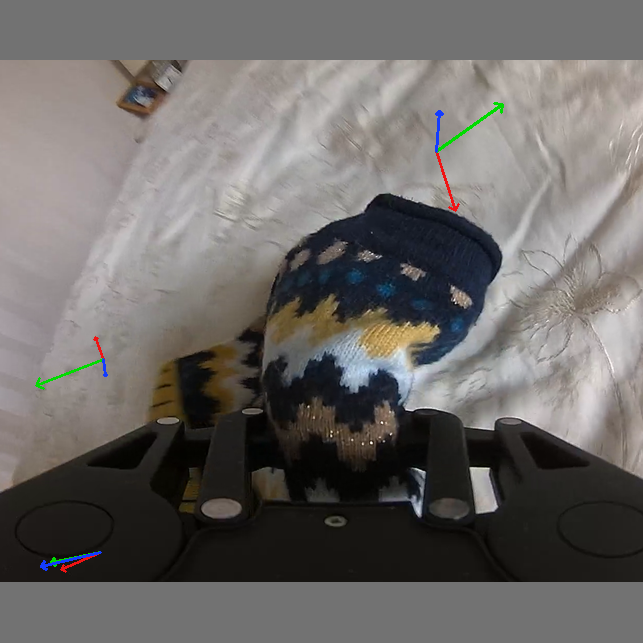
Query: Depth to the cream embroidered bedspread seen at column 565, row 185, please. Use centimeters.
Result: 17.5
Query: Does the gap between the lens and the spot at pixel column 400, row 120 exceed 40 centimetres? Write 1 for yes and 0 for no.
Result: 0
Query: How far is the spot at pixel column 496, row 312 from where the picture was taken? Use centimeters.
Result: 18.6
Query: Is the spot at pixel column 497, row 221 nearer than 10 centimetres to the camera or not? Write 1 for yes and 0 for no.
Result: 0
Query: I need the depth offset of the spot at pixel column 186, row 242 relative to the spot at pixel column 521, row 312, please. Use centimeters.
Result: 25.3
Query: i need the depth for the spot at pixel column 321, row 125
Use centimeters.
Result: 35.5
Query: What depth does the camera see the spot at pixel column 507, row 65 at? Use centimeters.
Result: 22.3
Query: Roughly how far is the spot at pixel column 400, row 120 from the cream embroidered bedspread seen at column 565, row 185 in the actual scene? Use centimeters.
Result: 15.5
